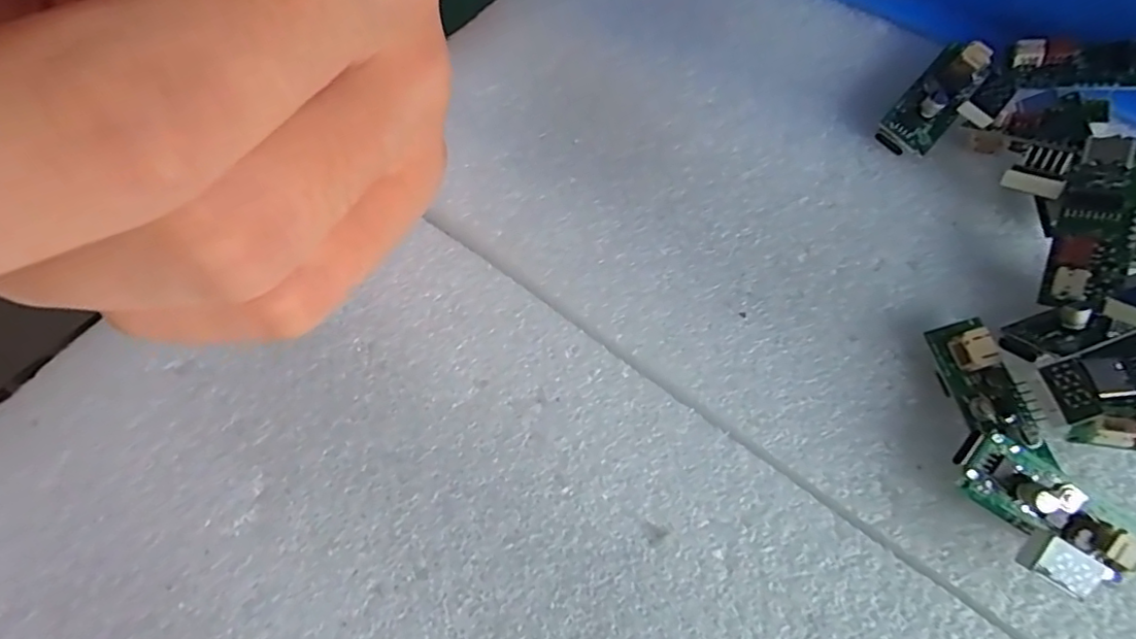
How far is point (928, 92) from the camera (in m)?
0.15
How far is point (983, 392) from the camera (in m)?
0.12
